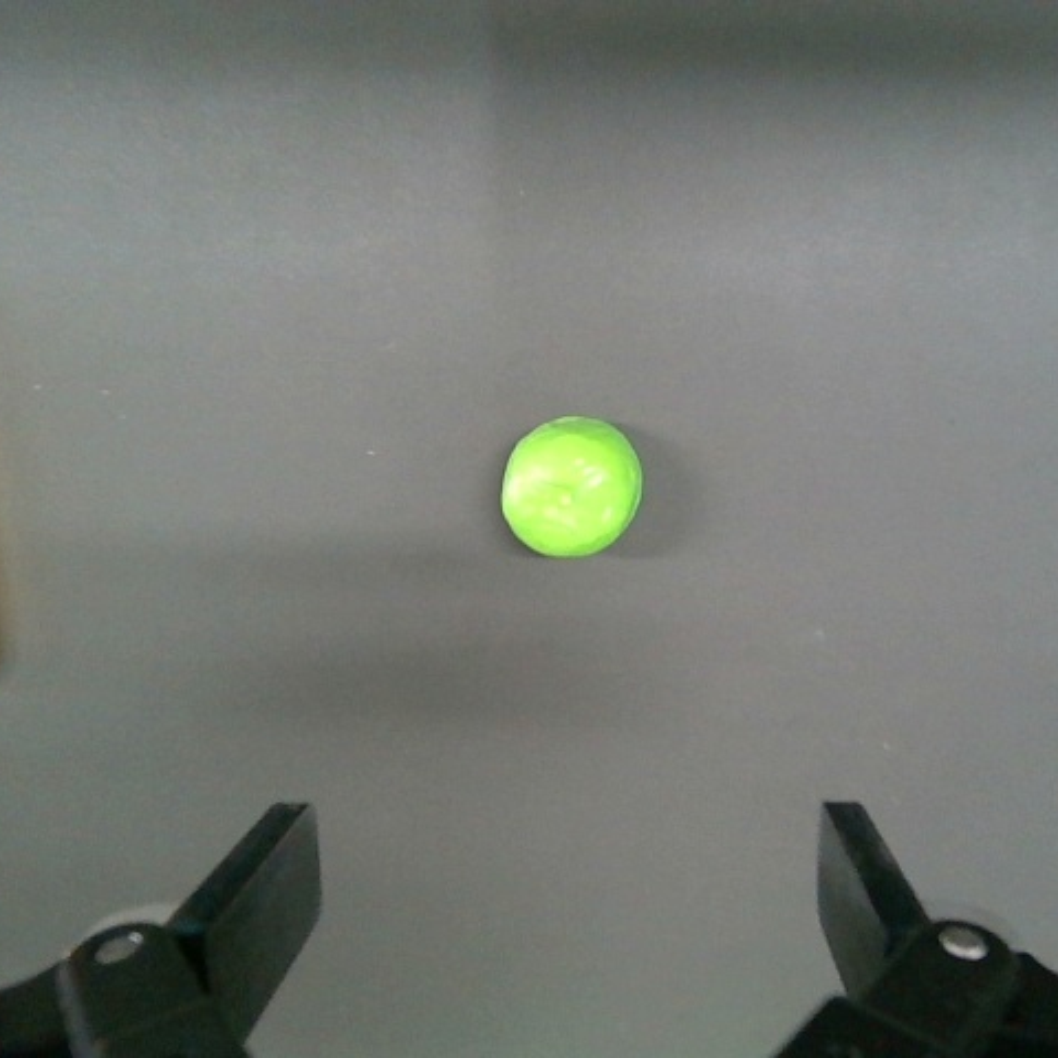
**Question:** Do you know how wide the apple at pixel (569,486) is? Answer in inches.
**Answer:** 3.0 inches

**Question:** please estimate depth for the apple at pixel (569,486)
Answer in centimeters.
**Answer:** 43.8 centimeters

